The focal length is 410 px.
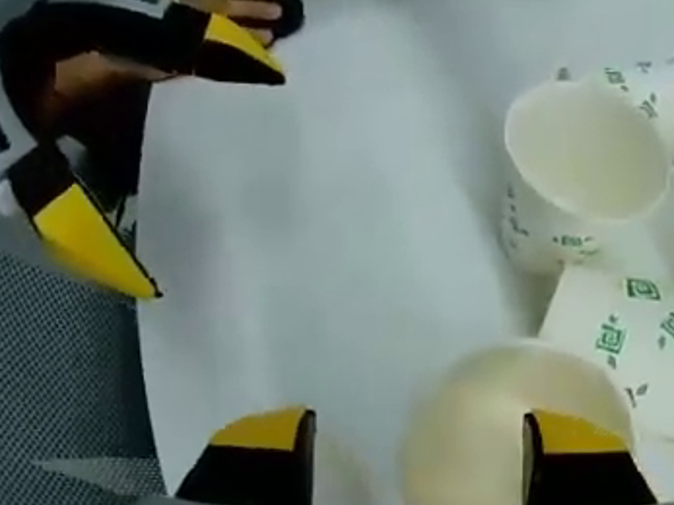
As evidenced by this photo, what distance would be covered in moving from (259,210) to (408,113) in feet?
0.39

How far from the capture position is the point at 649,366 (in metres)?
0.12

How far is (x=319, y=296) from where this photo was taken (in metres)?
0.22

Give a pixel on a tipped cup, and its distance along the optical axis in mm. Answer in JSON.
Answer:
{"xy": [653, 344], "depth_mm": 117}

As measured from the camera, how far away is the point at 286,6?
308mm

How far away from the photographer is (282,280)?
0.23m

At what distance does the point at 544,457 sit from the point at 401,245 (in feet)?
0.51

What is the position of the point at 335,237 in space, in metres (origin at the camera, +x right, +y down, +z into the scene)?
(-0.001, -0.008, 0.230)

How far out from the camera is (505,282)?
19.9cm

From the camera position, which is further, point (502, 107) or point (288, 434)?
point (502, 107)

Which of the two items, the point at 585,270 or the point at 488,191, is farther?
the point at 488,191

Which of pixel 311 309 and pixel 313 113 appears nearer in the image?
pixel 311 309

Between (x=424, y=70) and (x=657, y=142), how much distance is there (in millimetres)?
188

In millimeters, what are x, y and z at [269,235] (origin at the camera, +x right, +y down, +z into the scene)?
(-40, -9, 239)

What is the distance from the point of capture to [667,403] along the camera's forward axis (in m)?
0.11

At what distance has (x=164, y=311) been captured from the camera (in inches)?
9.13

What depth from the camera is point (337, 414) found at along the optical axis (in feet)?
0.62

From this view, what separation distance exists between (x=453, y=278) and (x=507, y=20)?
0.807 ft
